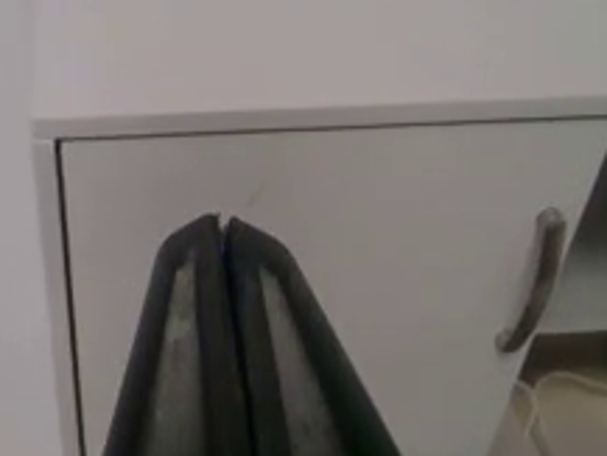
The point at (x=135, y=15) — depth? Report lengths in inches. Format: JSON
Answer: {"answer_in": 16.6}
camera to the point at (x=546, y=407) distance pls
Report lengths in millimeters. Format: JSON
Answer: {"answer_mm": 797}
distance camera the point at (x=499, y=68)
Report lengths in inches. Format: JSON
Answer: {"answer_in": 16.3}
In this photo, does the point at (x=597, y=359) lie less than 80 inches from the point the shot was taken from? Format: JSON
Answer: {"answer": true}
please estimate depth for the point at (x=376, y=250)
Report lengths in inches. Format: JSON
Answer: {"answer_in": 16.9}
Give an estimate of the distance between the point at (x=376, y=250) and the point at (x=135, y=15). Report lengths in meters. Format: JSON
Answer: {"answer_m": 0.153}
